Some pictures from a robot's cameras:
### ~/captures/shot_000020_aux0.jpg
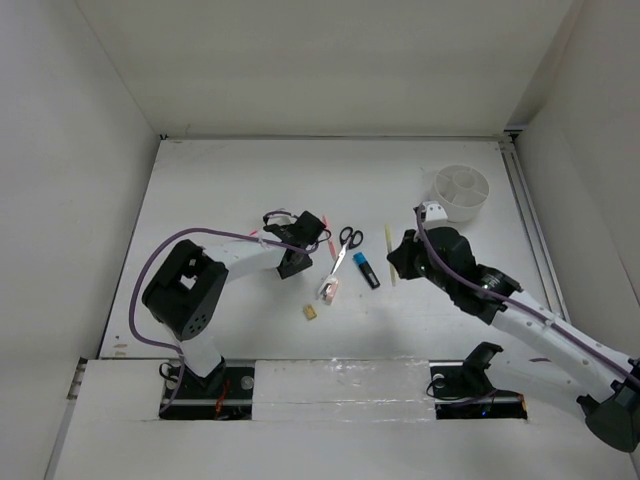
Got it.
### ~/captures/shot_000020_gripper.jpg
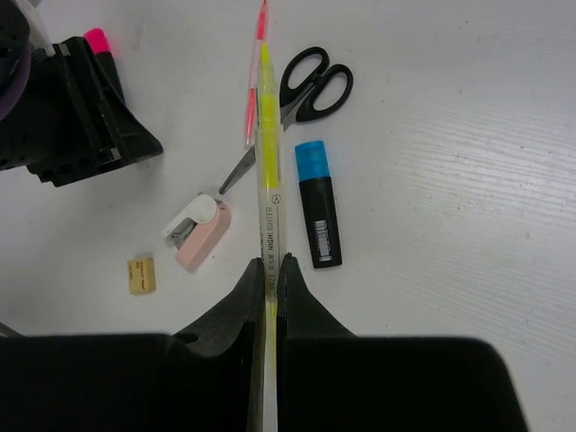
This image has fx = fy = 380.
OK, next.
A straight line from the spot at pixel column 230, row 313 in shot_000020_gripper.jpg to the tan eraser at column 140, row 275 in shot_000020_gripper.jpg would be 289 mm long.
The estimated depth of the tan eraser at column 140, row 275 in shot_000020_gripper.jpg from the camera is 349 mm.
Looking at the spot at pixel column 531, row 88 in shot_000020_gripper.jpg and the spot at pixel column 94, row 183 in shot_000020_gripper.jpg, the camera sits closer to the spot at pixel column 531, row 88 in shot_000020_gripper.jpg.
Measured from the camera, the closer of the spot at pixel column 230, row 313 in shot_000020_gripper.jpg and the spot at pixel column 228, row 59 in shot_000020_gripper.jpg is the spot at pixel column 230, row 313 in shot_000020_gripper.jpg.
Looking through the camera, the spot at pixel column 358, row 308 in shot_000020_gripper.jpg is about 296 mm away.
